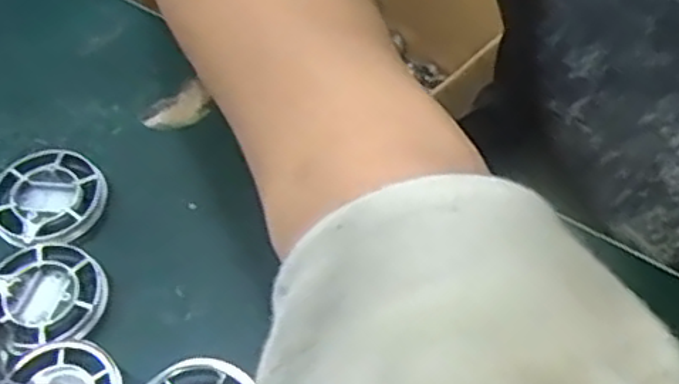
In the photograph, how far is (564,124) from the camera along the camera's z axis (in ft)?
1.080

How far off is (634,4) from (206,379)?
189mm

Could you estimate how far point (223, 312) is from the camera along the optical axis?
27.8 centimetres

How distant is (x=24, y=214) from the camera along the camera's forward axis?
11.51 inches

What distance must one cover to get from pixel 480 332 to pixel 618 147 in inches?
8.14

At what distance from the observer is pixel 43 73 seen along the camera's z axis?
0.344 m

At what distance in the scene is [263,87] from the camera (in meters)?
0.329

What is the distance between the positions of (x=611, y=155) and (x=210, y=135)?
6.02 inches

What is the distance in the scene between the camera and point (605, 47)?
0.987 feet

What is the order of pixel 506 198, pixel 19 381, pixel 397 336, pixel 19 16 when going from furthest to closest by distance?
pixel 19 16 > pixel 19 381 > pixel 506 198 > pixel 397 336

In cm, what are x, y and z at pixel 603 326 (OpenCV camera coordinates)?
(4.7, 2.4, 15.2)

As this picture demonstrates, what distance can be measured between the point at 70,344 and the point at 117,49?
0.463ft

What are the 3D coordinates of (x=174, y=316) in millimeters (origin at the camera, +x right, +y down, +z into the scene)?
(-54, 40, 278)

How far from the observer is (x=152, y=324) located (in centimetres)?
27.4

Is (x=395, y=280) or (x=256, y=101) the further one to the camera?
(x=256, y=101)

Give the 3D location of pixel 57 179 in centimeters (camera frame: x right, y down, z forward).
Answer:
(-10.0, -0.4, 30.2)

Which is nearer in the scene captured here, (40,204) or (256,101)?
(40,204)

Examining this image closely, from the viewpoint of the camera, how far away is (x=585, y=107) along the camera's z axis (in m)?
0.316

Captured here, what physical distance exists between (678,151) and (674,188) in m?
0.017

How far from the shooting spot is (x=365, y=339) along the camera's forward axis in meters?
0.148

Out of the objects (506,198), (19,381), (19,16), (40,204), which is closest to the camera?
(506,198)

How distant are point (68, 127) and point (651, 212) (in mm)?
230

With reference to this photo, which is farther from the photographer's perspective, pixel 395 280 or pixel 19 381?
pixel 19 381
